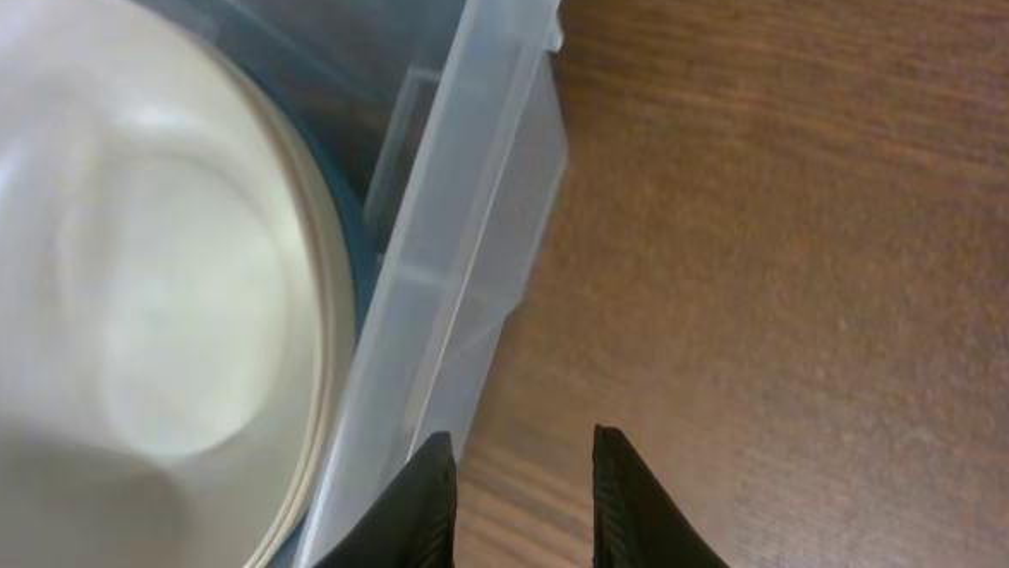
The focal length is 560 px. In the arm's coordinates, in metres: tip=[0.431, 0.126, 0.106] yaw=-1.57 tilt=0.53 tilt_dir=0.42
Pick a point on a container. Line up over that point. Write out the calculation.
Container: at (398, 38)
Where the gripper would land: (583, 369)
Error right in the picture ≈ -0.075 m
Error up in the picture ≈ 0.132 m
Picture right, in the arm's axes = (cos(yaw), sin(yaw)) = (cos(-1.57), sin(-1.57)) = (0.001, -1.000)
Picture up, in the arm's axes = (-sin(yaw), cos(yaw)) = (1.000, 0.001)
Move = error right · picture right + error up · picture up = -0.075 · (0.001, -1.000) + 0.132 · (1.000, 0.001) = (0.132, 0.075) m
Goal = tip + move = (0.431, 0.126) + (0.132, 0.075) = (0.563, 0.201) m
Length of the move = √(0.132² + 0.075²) = 0.152 m
Lined up to begin with (within 0.02 m)? 0.152 ≥ 0.02, so no
